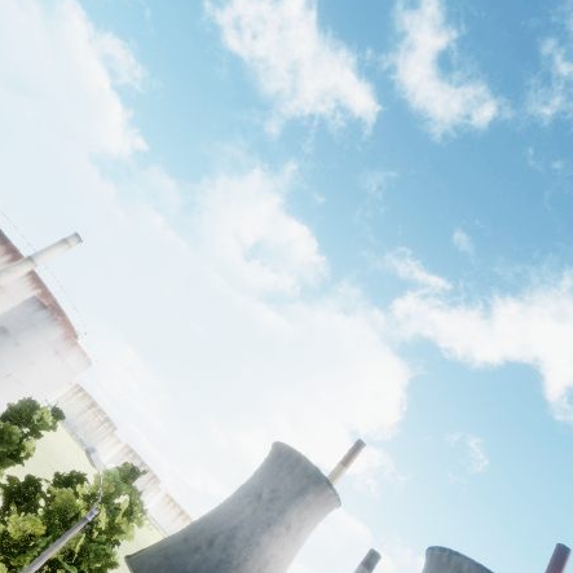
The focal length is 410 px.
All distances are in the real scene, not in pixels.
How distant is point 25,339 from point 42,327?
241 centimetres

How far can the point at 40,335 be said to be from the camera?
56.6 meters

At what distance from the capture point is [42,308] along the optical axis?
58425 mm

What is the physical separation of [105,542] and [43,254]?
46.1m

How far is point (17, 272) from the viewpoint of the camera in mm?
53751

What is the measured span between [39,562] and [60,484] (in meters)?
12.4

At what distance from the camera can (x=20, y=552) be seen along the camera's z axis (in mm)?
17487

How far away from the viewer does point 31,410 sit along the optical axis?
2875 centimetres

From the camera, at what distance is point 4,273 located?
52.9 meters

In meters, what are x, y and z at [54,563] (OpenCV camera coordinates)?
(-10.05, 12.16, 17.52)

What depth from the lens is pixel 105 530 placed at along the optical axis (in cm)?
1865

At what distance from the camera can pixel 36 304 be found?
58822mm

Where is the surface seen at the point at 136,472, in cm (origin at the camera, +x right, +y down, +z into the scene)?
(-773, 979, 2105)

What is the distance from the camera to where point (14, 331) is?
55826mm

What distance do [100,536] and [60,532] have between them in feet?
7.18

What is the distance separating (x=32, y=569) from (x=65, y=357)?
4876 centimetres

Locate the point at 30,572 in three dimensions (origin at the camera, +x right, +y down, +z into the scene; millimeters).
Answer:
(-9110, 10293, 14371)
